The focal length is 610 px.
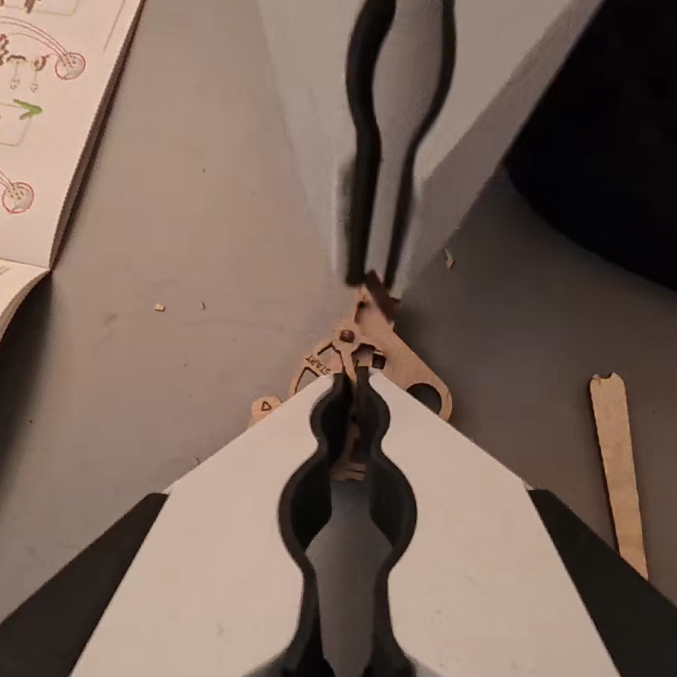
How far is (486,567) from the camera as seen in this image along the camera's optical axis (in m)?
0.078

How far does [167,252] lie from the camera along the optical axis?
0.616 feet

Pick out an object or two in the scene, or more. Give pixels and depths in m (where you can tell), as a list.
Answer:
- flat laser-cut wooden plate (406, 374)
- loose wooden strip (619, 473): 0.148 m

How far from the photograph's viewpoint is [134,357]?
0.584 feet

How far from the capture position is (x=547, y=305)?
16.9 cm

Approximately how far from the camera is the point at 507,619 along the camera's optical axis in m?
0.070

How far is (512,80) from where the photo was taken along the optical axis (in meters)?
0.107

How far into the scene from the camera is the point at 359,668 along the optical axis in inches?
5.61

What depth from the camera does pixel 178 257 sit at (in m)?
0.187

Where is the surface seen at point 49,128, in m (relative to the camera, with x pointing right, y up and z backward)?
(-0.088, 0.061, -0.203)
